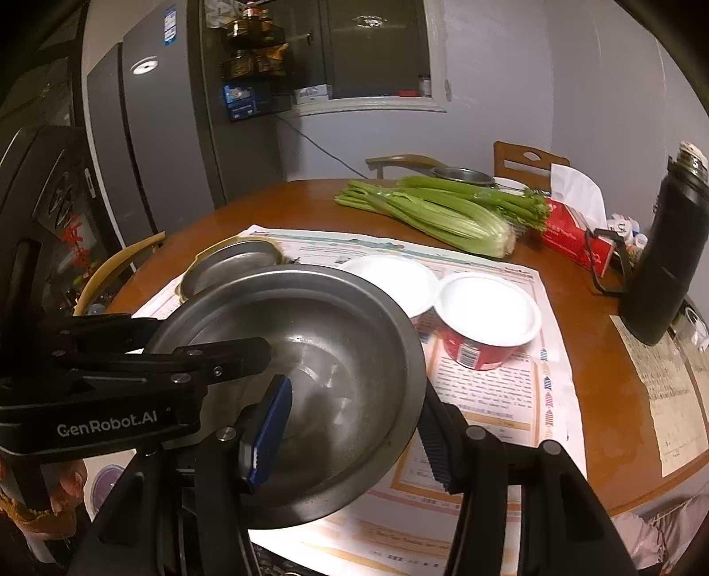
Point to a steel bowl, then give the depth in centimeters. (x=329, y=328), 15.8cm
